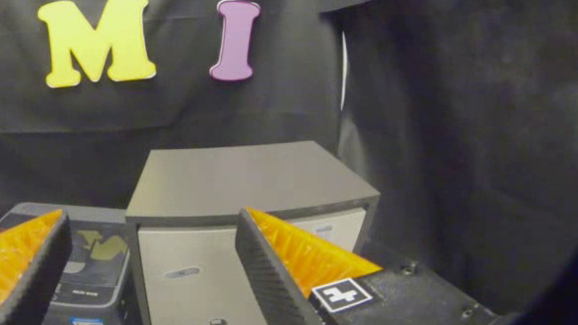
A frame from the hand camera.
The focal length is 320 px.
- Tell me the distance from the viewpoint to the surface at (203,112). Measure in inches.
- 38.1 inches
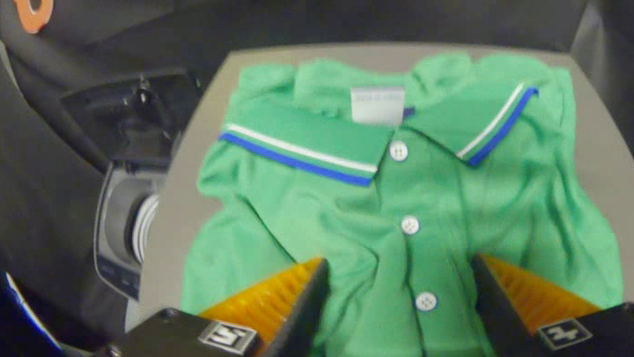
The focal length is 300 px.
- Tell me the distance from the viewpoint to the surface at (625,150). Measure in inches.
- 5.4 inches
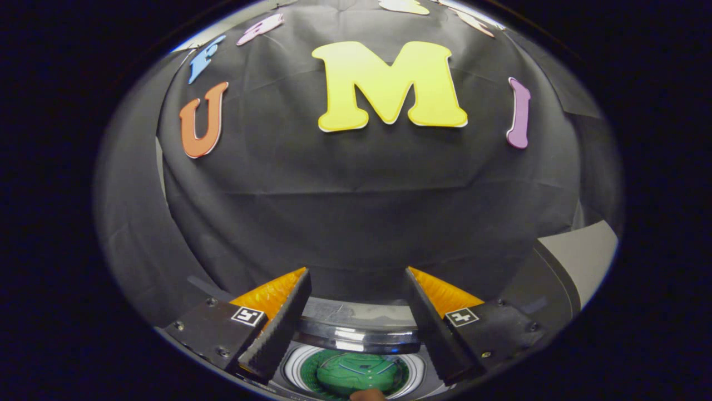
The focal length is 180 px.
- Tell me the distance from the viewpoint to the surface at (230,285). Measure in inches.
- 26.0 inches
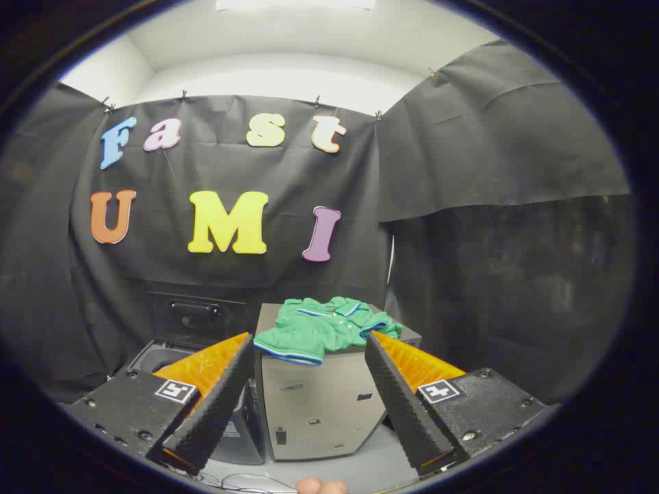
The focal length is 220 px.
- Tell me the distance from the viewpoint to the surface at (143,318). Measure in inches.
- 29.9 inches
